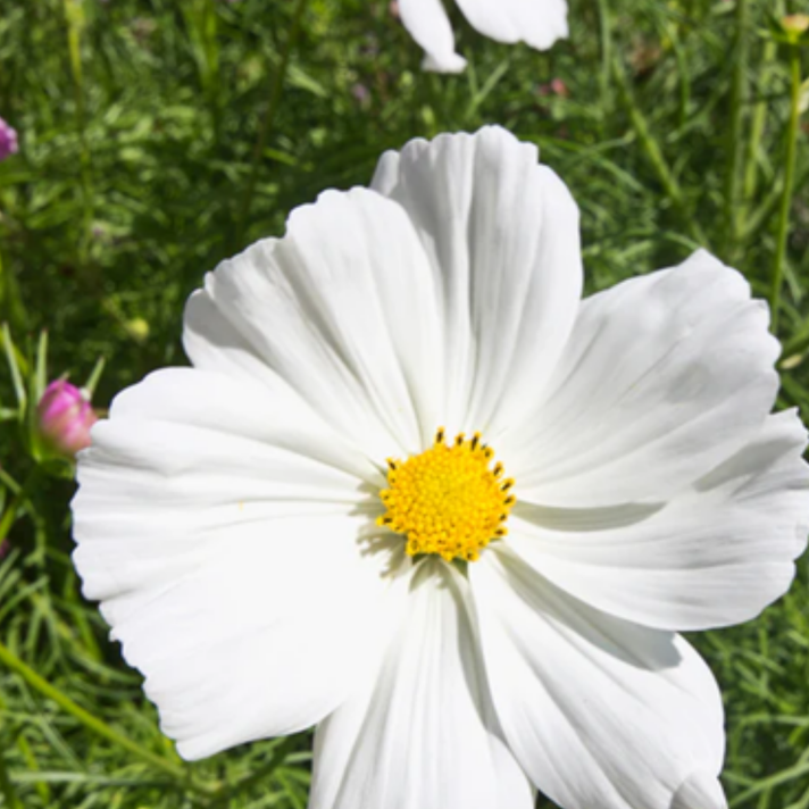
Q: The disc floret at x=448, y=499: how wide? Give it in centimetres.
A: Approximately 1.5cm
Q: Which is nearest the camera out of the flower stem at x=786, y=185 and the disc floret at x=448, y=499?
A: The disc floret
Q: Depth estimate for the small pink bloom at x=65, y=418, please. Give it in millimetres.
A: Approximately 204mm
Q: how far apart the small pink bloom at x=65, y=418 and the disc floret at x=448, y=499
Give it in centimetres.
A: Approximately 4.6cm
